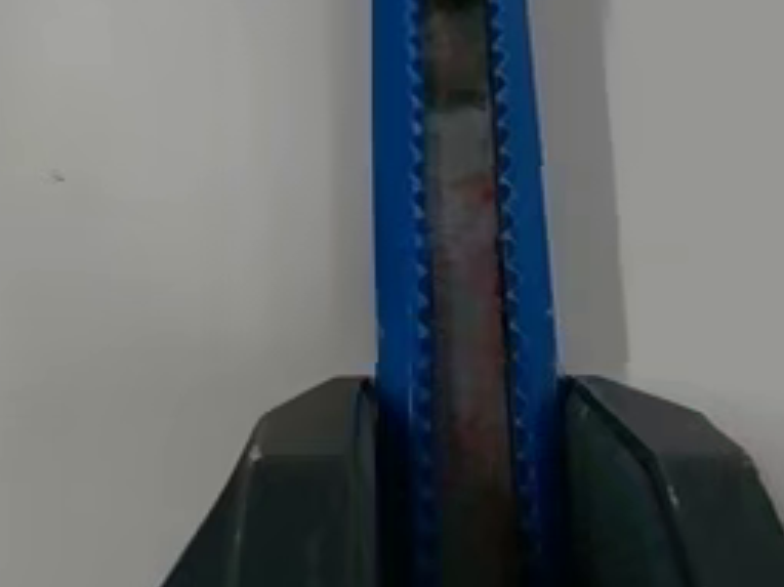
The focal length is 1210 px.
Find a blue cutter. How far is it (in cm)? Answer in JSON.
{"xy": [456, 69], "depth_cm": 10.4}
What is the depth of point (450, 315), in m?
0.097
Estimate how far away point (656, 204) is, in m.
0.111
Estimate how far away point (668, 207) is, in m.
0.111
